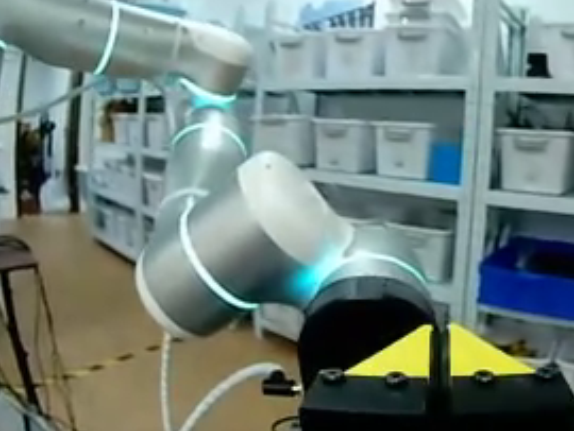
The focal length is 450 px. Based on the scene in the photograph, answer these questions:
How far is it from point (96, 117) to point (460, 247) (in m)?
3.774

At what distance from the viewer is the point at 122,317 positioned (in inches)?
104.18

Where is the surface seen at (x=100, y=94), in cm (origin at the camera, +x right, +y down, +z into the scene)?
(-178.1, -100.7, 379.0)

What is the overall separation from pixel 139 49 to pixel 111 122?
3.506m

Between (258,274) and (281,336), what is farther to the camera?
(281,336)

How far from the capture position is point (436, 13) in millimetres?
1639

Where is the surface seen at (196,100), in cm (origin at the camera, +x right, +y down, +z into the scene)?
(-14.1, -16.2, 64.6)

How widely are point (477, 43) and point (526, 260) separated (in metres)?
0.889

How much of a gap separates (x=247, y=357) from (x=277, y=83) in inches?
54.33

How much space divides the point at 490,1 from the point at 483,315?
1235 mm

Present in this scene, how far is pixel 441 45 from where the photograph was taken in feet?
5.442

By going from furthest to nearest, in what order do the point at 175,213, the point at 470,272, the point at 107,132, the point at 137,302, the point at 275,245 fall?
the point at 107,132
the point at 137,302
the point at 470,272
the point at 175,213
the point at 275,245

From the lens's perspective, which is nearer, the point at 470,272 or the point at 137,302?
the point at 470,272

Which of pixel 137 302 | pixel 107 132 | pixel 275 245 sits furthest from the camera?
pixel 107 132

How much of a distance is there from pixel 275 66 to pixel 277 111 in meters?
0.456

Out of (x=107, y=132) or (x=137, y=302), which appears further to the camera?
(x=107, y=132)

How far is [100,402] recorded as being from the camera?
1.761 m

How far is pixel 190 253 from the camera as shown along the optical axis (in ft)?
1.154

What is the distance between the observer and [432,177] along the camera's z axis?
1711 millimetres

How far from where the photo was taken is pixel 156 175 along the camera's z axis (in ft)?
10.535

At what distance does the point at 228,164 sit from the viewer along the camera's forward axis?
50.6cm

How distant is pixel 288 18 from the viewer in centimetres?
279.7

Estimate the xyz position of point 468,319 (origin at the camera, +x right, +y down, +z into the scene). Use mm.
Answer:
(676, 416, 1601)
